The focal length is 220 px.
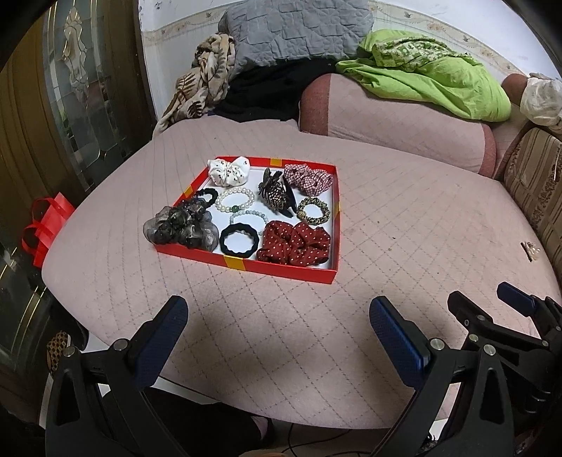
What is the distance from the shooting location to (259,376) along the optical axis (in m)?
0.190

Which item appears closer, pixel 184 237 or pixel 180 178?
pixel 184 237

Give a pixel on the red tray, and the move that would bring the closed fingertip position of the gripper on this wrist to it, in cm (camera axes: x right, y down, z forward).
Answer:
[281,269], offset (0.3, 0.6, 12.7)

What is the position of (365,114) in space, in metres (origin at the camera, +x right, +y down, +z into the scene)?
(0.276, -0.386, 0.575)

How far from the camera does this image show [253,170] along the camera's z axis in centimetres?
44.9

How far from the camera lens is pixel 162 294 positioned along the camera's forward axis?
250mm

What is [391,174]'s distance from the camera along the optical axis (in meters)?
0.460

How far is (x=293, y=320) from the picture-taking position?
23.1cm

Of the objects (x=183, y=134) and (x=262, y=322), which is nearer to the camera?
(x=262, y=322)

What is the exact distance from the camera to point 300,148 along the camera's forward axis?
0.546 m

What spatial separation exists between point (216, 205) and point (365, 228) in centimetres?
25.2

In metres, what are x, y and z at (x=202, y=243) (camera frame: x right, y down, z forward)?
(-0.099, 0.011, 0.267)

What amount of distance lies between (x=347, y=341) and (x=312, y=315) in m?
0.051

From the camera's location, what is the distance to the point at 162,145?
2.014ft

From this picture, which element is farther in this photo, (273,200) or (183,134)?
(183,134)

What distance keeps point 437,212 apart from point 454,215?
2.13 inches

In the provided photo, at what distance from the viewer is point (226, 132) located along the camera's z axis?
62.2 cm

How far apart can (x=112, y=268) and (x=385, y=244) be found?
0.446 meters
